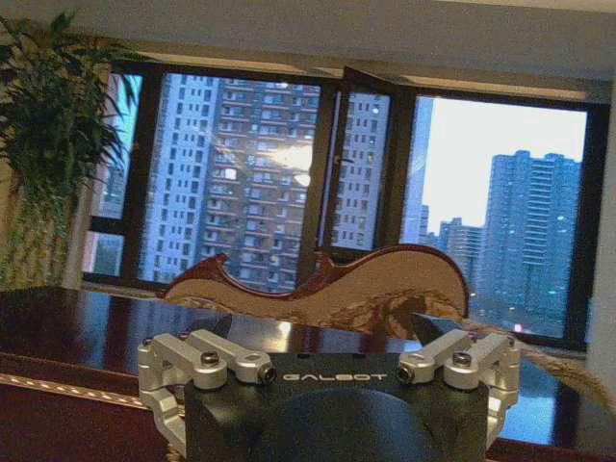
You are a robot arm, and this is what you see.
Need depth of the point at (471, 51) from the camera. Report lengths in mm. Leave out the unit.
1987
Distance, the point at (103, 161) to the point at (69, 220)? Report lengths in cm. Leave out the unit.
41.0
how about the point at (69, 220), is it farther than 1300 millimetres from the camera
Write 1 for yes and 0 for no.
1
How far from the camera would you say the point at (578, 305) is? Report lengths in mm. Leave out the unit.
2313
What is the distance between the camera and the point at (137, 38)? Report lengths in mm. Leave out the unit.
2148
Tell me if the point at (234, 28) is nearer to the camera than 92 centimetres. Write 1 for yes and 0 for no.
0
